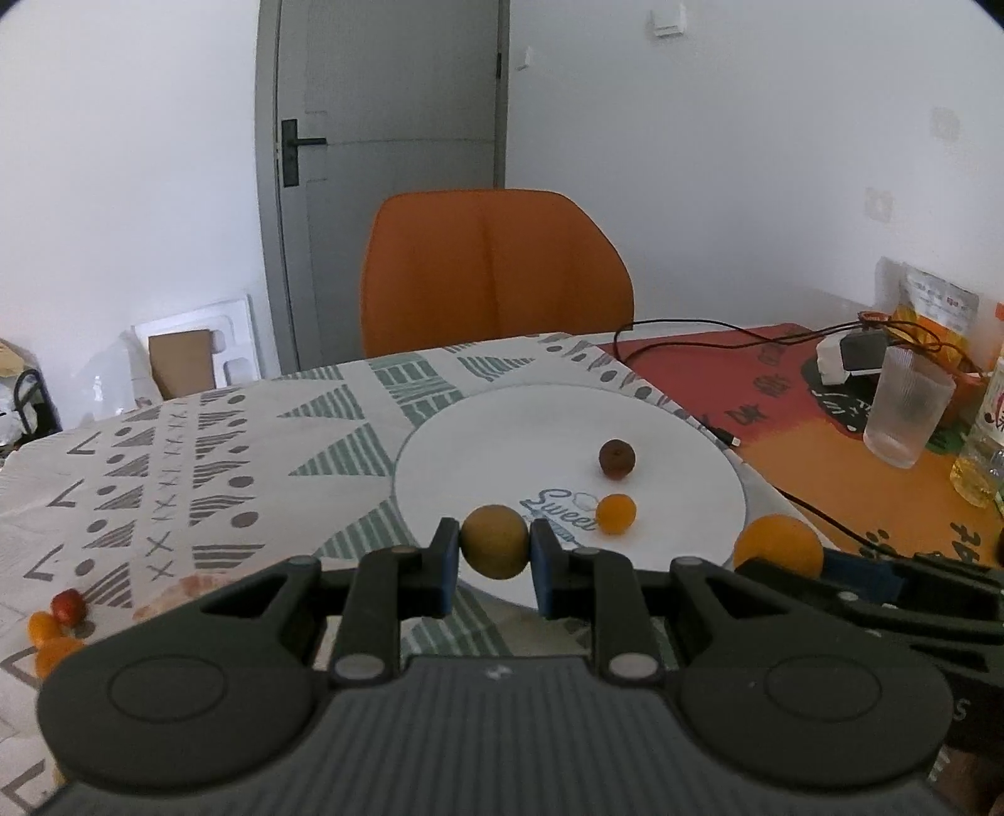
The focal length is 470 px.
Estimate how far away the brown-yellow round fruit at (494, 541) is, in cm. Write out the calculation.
Physical size ~ 2.3 cm
Endpoints: (494, 504), (494, 579)
Size in pixels = 579 - 504 = 75 px
Distance = focal length * physical size / size in pixels = 470 * 2.3 / 75 = 14.4 cm
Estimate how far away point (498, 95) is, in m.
1.41
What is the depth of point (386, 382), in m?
0.43
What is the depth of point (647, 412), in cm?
32.8
